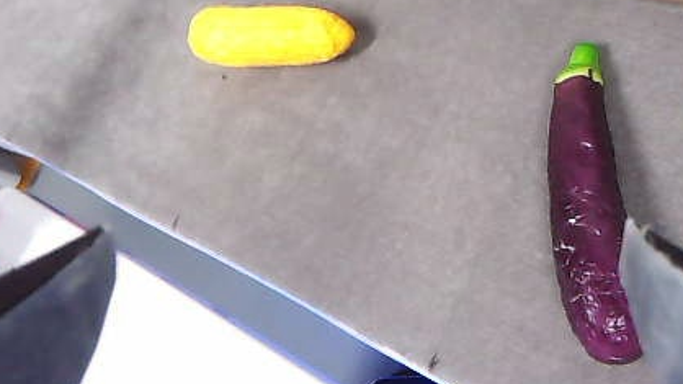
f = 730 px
What's the distance to the eggplant at (x=590, y=205) from the camera position?
A: 19 centimetres B: 35 centimetres C: 10 centimetres
Answer: B: 35 centimetres
teleop here, will the eggplant at (x=590, y=205) fit between the pads at 5.4 centimetres open?
A: Yes B: No
Answer: A: Yes
What's the depth of the corn cob at (x=272, y=33) in this frame?
A: 28 centimetres B: 49 centimetres
Answer: B: 49 centimetres
Next, the distance between the corn cob at (x=272, y=33) and the eggplant at (x=590, y=205).
A: 24 centimetres B: 46 centimetres
Answer: A: 24 centimetres
